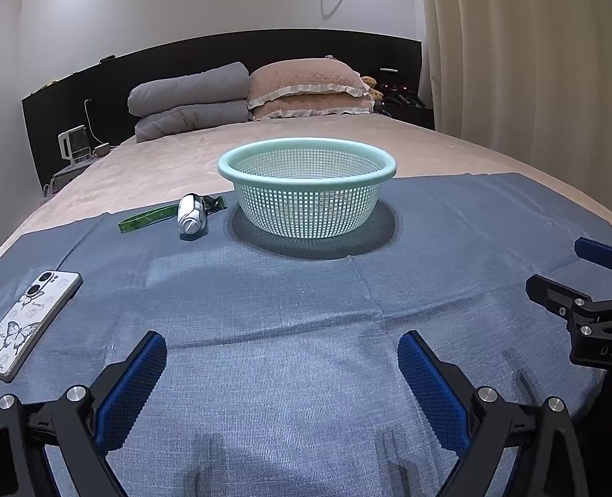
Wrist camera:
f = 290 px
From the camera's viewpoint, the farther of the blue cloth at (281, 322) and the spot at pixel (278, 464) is the blue cloth at (281, 322).
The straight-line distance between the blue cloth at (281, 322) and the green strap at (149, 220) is 0.27 meters.
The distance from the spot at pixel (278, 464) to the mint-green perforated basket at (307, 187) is 0.21 meters.
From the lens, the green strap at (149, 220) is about 0.36 meters away.
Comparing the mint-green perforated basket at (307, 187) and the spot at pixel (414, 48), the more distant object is the spot at pixel (414, 48).
